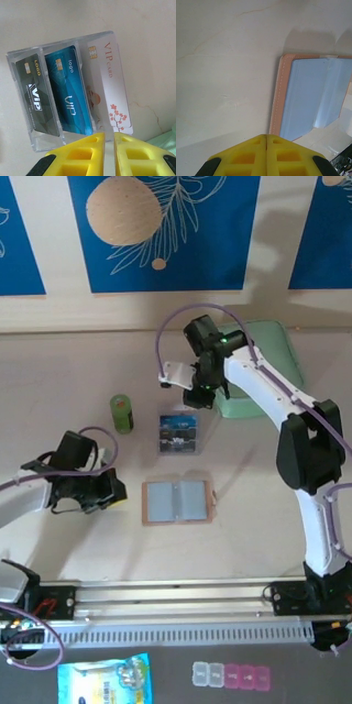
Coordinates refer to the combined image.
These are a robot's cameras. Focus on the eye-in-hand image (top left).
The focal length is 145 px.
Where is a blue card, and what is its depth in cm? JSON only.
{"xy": [70, 95], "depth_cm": 14.4}
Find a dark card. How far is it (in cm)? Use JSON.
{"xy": [33, 99], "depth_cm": 15.8}
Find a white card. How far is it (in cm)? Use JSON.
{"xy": [114, 91], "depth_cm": 13.8}
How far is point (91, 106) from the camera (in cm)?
14.9
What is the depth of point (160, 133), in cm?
21.1
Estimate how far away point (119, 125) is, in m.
0.143
